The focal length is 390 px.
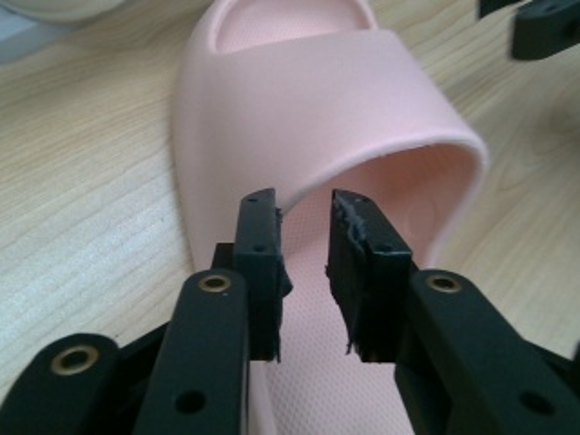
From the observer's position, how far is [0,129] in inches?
6.11

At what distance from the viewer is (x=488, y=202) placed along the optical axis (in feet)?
0.762

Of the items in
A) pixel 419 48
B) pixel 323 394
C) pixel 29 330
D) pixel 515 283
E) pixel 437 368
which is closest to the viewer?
pixel 437 368

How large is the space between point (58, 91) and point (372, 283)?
0.164 metres

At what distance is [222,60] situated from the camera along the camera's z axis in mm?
160

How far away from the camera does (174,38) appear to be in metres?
0.198

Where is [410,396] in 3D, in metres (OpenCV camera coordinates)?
(0.022, 0.033, 0.073)

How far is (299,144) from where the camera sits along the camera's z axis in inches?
4.56

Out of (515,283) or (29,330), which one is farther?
(515,283)

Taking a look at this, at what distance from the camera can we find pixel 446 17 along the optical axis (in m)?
0.276

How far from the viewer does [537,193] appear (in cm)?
24.9

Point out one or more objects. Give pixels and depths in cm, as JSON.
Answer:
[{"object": "strap", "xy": [316, 100], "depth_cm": 13.6}]

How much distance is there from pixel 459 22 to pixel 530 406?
0.290m

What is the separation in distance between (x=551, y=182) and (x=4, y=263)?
298 millimetres

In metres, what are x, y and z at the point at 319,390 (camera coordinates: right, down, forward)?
(0.012, 0.072, 0.164)

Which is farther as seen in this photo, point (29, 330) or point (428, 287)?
point (29, 330)

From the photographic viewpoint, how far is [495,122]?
257mm
